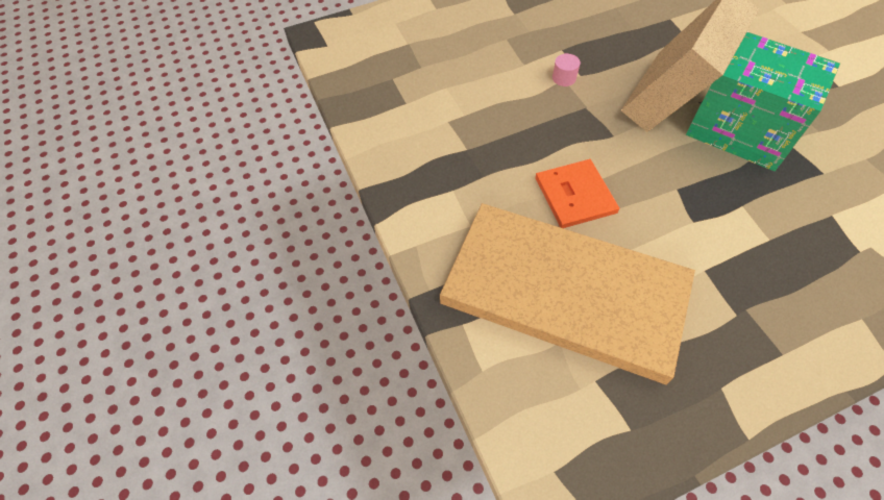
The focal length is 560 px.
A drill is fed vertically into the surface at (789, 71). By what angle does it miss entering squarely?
0°
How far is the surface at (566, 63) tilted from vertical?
90°
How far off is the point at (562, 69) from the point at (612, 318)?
329 mm
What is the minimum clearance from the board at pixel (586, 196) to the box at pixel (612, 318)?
12 mm
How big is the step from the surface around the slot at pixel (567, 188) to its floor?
6 mm
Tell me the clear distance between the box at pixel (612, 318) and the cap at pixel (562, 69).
221 mm
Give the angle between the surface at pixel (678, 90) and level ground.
90°
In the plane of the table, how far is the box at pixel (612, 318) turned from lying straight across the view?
22°
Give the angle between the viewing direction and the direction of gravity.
31°
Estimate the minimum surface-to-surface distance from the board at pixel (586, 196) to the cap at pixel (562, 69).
126 mm
